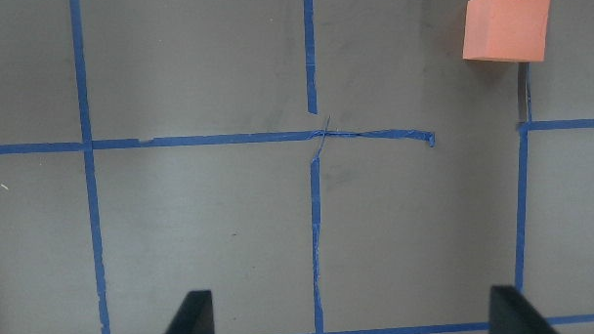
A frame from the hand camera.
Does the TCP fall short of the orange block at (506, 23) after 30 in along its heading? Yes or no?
No

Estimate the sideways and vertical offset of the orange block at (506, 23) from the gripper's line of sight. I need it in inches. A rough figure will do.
Right 7 in, up 5 in

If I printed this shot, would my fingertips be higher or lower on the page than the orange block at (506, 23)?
Lower

